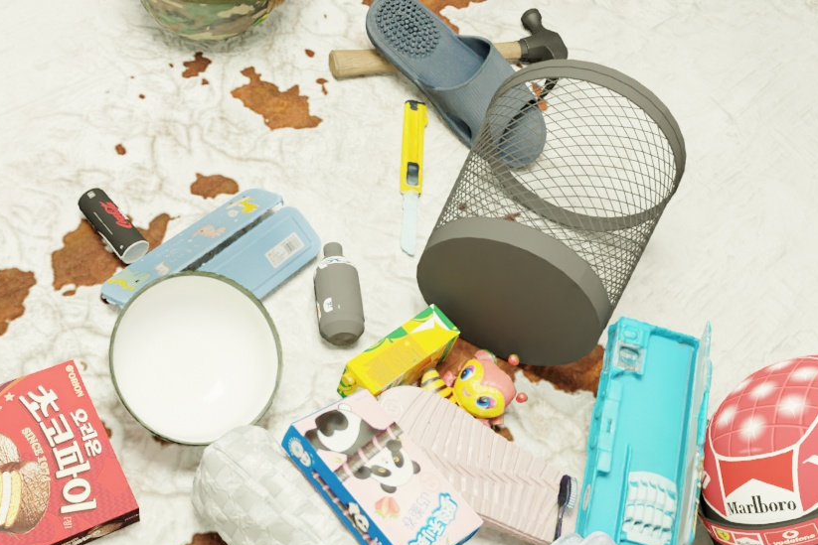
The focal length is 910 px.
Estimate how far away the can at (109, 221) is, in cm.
90.7
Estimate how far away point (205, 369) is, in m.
0.781
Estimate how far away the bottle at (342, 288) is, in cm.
91.9
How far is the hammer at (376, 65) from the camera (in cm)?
112.7
